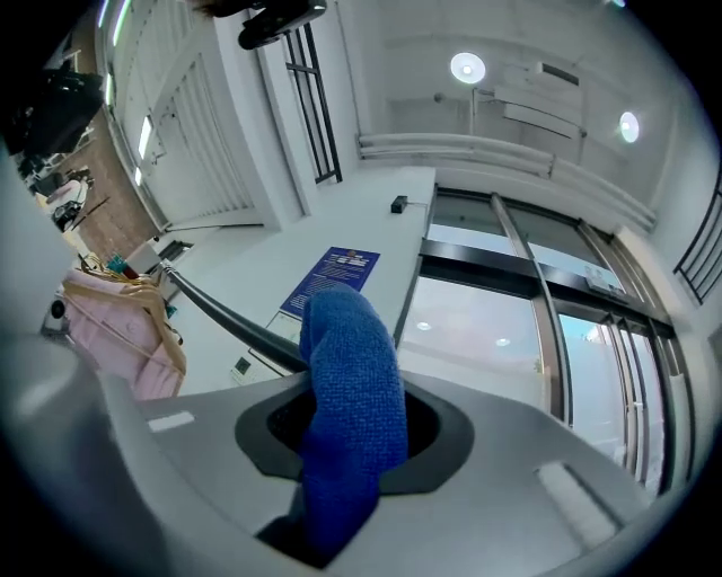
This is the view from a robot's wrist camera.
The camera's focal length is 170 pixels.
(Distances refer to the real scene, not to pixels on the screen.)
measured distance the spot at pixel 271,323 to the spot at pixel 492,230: 2.31 m.
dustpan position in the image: Not in this picture.
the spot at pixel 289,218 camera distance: 1.30 m.
